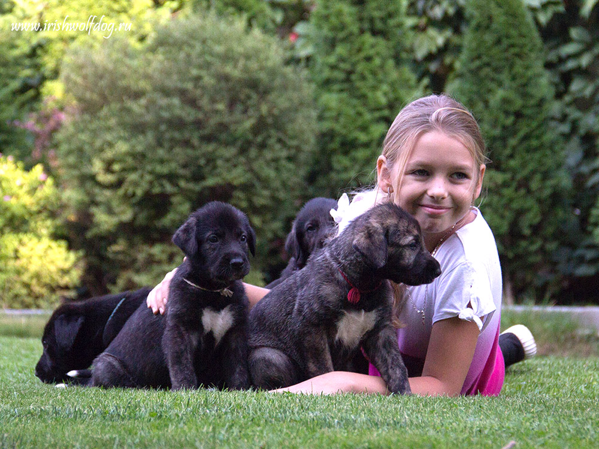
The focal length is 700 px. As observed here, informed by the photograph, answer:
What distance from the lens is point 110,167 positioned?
28.1ft

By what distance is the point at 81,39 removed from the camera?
409 inches

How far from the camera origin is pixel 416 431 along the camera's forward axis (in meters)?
2.39

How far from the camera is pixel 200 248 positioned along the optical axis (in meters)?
4.03

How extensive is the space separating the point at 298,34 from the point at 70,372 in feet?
23.8

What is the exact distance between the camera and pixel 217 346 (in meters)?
3.97

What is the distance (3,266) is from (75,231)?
102 cm

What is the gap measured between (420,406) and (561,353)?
443cm

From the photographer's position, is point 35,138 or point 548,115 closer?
point 548,115

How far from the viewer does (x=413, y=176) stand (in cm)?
388

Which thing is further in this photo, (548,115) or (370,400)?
(548,115)

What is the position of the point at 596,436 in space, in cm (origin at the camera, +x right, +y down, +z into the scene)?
(97, 69, 230)

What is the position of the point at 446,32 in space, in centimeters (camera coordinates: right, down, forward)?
(202, -263, 962)

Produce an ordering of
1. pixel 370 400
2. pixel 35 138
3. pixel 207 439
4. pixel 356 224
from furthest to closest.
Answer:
pixel 35 138 → pixel 356 224 → pixel 370 400 → pixel 207 439

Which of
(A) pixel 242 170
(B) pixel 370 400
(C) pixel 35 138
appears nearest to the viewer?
(B) pixel 370 400

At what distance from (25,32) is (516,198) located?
24.8 feet

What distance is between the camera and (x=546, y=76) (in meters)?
8.68

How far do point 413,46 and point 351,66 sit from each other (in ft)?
4.30

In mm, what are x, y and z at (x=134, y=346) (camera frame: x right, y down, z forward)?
(-973, 722, 4133)

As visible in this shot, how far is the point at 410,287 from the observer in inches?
164

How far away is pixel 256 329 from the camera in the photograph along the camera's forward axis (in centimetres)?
405

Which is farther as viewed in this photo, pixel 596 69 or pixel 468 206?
pixel 596 69

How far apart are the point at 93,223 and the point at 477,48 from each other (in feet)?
17.3
